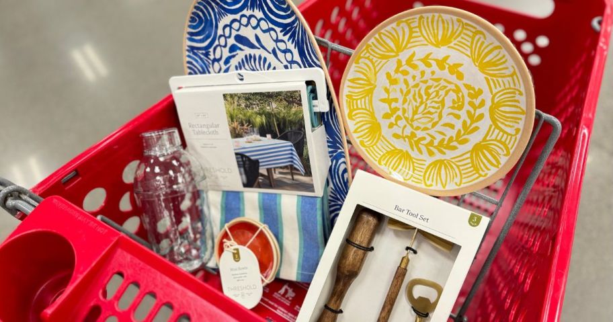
<question>I'd like the distance from the camera to the white hang tag. Answer in a sentence.</question>
<answer>As far as I can tell, the white hang tag is 0.818 m from the camera.</answer>
<question>I'd like the distance from the camera to the orange mini bowl. Answer in a sentence.</question>
<answer>As far as I can tell, the orange mini bowl is 0.849 m from the camera.</answer>
<question>I'd like the distance from the camera to the clear glass bottle. Answer in a sentence.</question>
<answer>As far as I can tell, the clear glass bottle is 0.863 m from the camera.</answer>
<question>I'd like the distance from the camera to the yellow floral plate seen at [438, 101]. Answer in a sentence.</question>
<answer>As far as I can tell, the yellow floral plate seen at [438, 101] is 0.678 m from the camera.</answer>
<question>What does the clear glass bottle measure lengthwise? Answer in a sentence.</question>
<answer>The longest measurement of the clear glass bottle is around 0.212 m.</answer>
<question>Estimate the clear glass bottle's real width, not how big it looks in the image. Answer in a sentence.</question>
<answer>The clear glass bottle is approximately 0.101 m in width.</answer>
